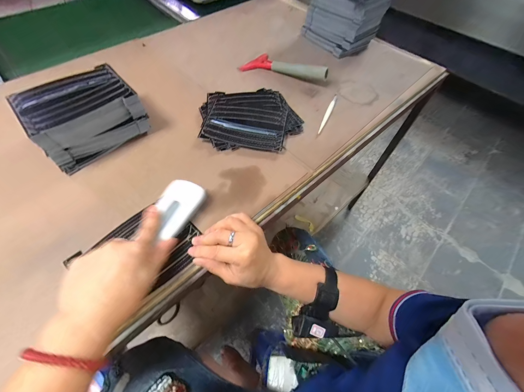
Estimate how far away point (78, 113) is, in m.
0.362
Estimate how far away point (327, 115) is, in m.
0.497
